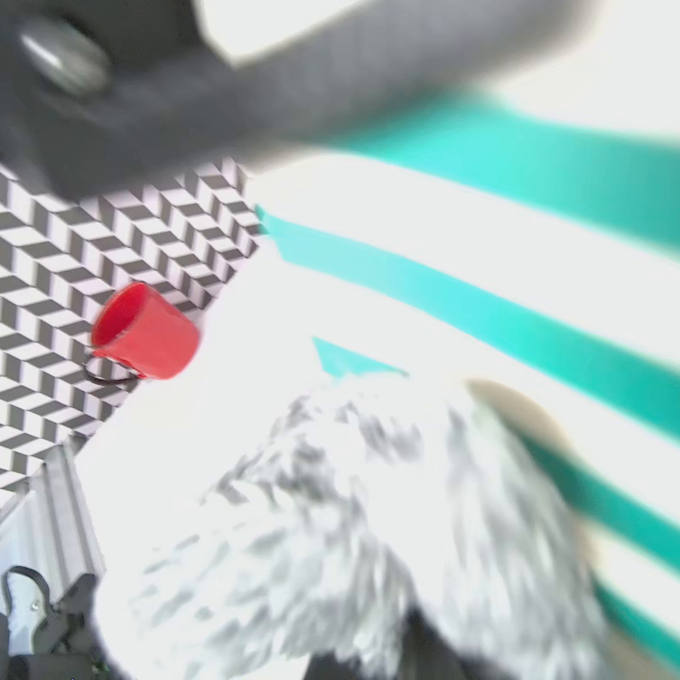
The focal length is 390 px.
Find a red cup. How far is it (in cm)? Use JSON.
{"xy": [146, 334], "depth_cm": 43.3}
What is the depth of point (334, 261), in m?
0.065
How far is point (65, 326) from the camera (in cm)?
47.9
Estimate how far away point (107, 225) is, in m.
0.473
